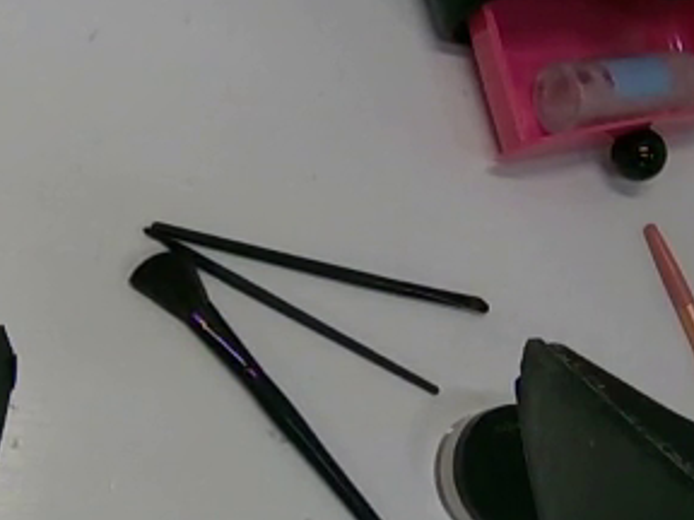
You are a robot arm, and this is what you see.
[INFO] true distance the spot at 68,220 to the spot at 316,198: 12 cm
[INFO] Euclidean the spot at 287,511–the spot at 596,386: 32 cm
[INFO] the spot at 683,270 to the spot at 324,44 dist: 24 cm
